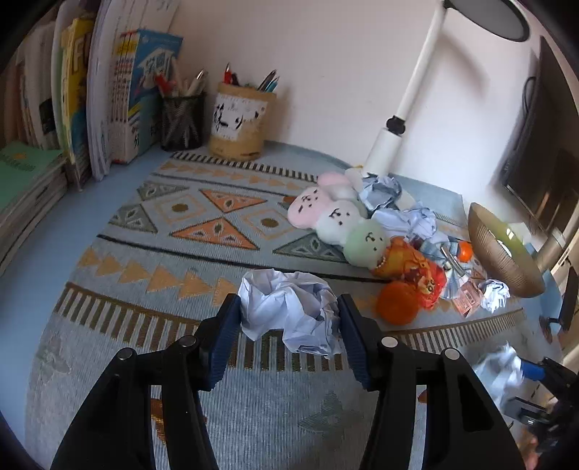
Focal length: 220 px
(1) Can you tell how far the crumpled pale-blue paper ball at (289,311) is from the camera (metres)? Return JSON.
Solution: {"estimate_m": 0.099}
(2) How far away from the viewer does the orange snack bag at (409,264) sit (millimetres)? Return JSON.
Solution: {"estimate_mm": 199}
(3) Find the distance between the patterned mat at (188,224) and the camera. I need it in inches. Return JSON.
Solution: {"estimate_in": 8.1}
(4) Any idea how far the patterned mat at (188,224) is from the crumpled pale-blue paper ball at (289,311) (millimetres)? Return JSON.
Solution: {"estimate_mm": 153}
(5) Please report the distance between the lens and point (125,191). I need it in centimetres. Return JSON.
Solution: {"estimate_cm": 21.6}
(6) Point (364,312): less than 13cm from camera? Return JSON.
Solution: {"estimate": false}
